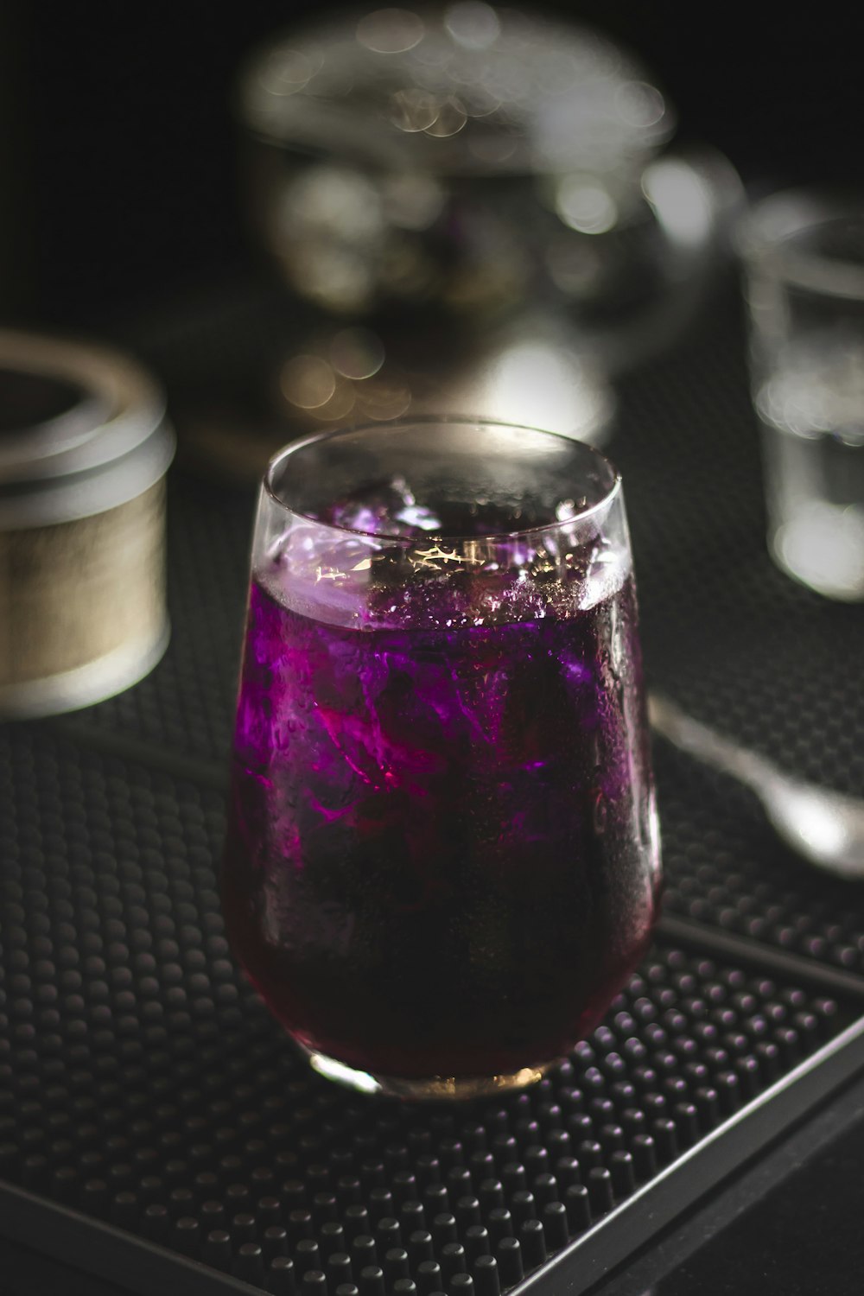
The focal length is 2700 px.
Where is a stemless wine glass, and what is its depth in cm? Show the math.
Location: (441, 756)
Endpoints: (435, 1093), (446, 424)
Span in the image = √((446 - 435)² + (1093 - 424)²) = 669 px
Real span ≈ 11.7 cm
Depth = focal length × real span / span in the image = 2700 × 11.7 / 669 = 47.2 cm
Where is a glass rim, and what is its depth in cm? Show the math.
Location: (441, 422)
Endpoints: (264, 471), (622, 486)
Span in the image = √((622 - 264)² + (486 - 471)²) = 358 px
Real span ≈ 6.6 cm
Depth = focal length × real span / span in the image = 2700 × 6.6 / 358 = 49.8 cm
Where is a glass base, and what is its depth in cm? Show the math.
Location: (424, 1086)
Endpoints: (313, 1068), (535, 1083)
Span in the image = √((535 - 313)² + (1083 - 1068)²) = 223 px
Real span ≈ 4.1 cm
Depth = focal length × real span / span in the image = 2700 × 4.1 / 223 = 49.6 cm
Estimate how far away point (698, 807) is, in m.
0.602
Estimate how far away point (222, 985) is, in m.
0.538
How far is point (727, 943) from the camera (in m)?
0.546
